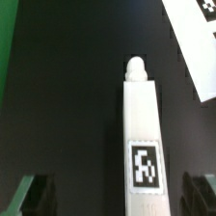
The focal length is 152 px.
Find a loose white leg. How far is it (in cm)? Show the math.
Location: (143, 130)
Edge pixels: (124, 137), (160, 136)
Size in the image = √((160 − 124)² + (137 − 136)²) = 36 px
Physical size ≈ 3.1 cm
Depth = focal length × physical size / size in the image = 152 × 3.1 / 36 = 13.1 cm
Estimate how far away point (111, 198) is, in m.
0.143
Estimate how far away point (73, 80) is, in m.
0.196
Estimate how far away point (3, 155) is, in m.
0.164
